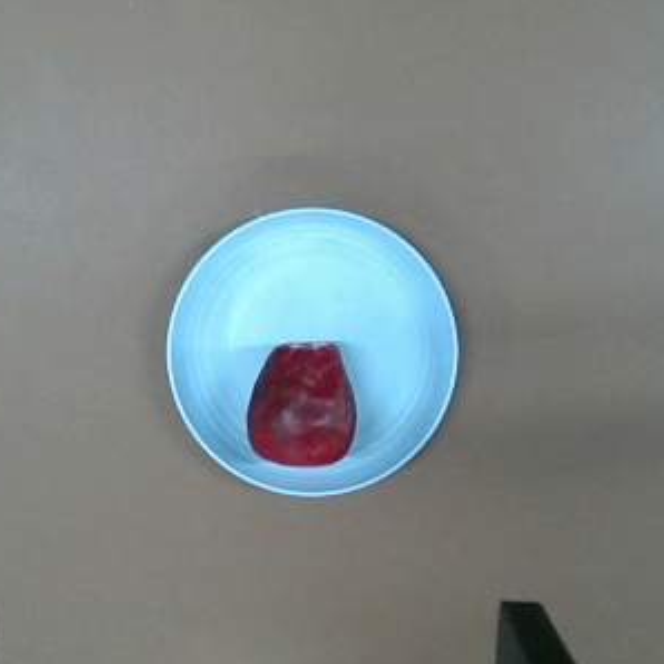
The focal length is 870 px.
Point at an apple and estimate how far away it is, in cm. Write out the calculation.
Location: (301, 404)
Edges: (301, 344), (301, 466)
Span in pixels = 466 - 344 = 122 px
Physical span ≈ 8.0 cm
Depth = focal length * physical span / span in pixels = 870 * 8.0 / 122 = 57.0 cm
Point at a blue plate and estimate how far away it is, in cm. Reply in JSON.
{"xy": [313, 279], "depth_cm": 60.6}
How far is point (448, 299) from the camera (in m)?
0.613
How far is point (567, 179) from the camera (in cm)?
60.4
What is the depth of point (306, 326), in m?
0.610
